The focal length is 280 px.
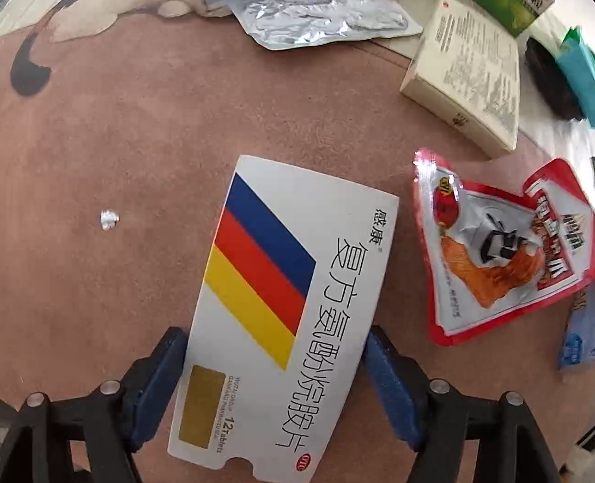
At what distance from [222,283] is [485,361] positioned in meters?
0.176

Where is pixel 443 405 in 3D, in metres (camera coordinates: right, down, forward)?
(0.047, 0.050, 0.069)

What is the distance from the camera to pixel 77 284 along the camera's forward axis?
0.131 meters

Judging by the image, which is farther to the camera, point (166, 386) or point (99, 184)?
point (99, 184)

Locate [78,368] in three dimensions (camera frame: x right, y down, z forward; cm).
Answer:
(-14.1, 8.3, 12.8)

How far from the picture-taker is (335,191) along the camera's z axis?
126 mm

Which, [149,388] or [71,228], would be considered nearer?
[149,388]

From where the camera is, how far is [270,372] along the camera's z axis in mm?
115

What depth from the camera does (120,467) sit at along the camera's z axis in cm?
4.0

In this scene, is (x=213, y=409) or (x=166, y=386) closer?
(x=166, y=386)

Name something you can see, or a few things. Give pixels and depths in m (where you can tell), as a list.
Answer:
- red snack wrapper (502, 254)
- counter (87, 148): 0.136 m
- white medicine box (271, 310): 0.118 m
- foil pouch (318, 14)

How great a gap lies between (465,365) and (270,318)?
5.27 inches

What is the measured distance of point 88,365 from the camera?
0.423 ft

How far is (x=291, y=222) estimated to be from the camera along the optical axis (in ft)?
0.404

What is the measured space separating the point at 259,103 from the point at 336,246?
0.301 ft

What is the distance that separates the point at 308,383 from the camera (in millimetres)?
115

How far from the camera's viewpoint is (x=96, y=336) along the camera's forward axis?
13.0 cm

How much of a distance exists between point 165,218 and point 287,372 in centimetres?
9.9
